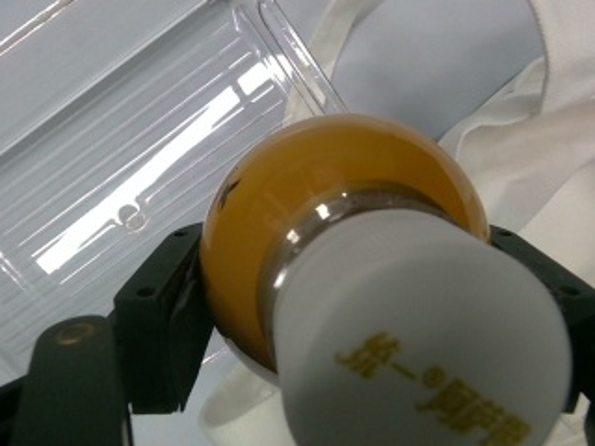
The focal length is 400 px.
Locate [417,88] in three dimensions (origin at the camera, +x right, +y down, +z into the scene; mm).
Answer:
(73, -83, 246)

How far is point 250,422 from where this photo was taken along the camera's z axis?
16.6 centimetres

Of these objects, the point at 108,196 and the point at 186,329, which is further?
the point at 108,196

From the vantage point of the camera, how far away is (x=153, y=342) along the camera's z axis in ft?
0.234

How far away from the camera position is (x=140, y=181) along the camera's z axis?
24.1cm

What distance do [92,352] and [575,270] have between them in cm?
30.7

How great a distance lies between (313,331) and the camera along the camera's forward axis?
49 millimetres

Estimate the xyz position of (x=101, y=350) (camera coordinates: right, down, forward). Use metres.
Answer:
(-0.031, 0.020, 0.063)

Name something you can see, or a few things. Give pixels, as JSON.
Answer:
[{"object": "amber bottle", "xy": [305, 214]}]

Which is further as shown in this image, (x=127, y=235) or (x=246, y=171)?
(x=127, y=235)

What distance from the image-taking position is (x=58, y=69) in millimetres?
226

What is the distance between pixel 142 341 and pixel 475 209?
70mm

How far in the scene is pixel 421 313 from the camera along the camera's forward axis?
4.9 centimetres

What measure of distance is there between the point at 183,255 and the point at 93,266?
19.3 centimetres

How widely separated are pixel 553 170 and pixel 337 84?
12.5 cm

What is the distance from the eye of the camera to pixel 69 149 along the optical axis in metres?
0.235

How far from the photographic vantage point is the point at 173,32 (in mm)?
228
